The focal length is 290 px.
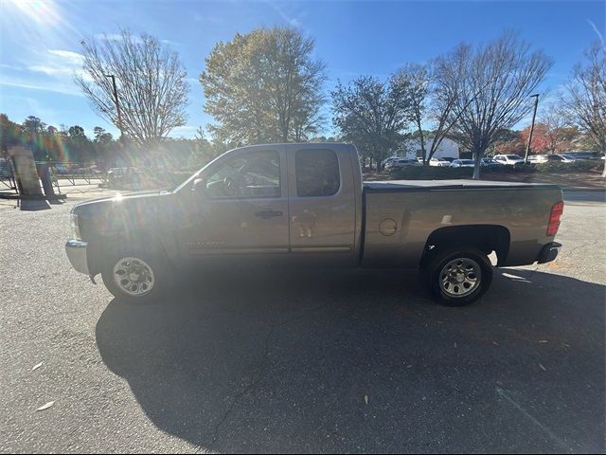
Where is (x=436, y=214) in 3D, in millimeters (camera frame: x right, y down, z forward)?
(1537, -147, 3273)

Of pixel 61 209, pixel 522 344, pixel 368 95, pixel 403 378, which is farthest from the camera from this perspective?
pixel 368 95

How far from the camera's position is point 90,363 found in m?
2.62

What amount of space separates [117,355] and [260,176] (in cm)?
237

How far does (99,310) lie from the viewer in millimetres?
3537

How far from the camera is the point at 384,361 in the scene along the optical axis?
8.42 feet

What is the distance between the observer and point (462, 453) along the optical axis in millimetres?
1759

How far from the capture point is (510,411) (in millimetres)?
2045

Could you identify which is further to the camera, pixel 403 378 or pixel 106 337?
pixel 106 337

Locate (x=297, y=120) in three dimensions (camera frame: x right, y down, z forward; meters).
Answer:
(-0.46, -9.44, 25.28)

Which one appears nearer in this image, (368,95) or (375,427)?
(375,427)

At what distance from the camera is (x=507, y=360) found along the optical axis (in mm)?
2568

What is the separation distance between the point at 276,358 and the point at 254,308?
968mm

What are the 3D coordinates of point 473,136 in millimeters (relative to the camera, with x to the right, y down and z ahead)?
(12092, -6398, 20188)

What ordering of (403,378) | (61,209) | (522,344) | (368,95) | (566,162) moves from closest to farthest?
(403,378) → (522,344) → (61,209) → (368,95) → (566,162)

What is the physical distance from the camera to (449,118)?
69.7 ft

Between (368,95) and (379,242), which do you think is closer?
(379,242)

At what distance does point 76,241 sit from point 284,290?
2.67 m

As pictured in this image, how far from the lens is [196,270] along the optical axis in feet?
11.8

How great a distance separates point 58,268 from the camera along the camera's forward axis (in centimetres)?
494

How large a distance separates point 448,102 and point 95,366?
23.3 meters

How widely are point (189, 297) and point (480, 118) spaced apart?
872 inches

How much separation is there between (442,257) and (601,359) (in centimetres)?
156
